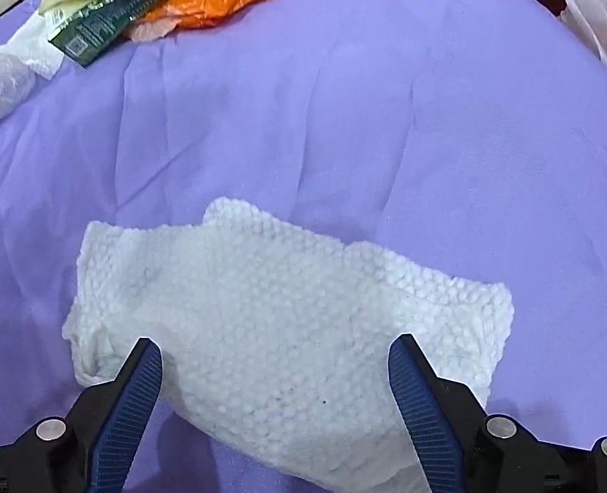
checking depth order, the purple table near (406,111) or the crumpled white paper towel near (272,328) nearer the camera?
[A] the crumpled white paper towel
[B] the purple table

[A]

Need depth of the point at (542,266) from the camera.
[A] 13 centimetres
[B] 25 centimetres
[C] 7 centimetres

[A]

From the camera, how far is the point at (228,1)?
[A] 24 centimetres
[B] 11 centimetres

[A]

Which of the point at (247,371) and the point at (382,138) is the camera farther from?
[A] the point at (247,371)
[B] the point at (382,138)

[B]

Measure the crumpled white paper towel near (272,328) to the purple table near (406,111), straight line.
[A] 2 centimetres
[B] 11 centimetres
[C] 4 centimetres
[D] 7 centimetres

[B]

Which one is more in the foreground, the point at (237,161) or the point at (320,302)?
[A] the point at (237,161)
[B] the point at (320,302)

[B]

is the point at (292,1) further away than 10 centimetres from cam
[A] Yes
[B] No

[A]

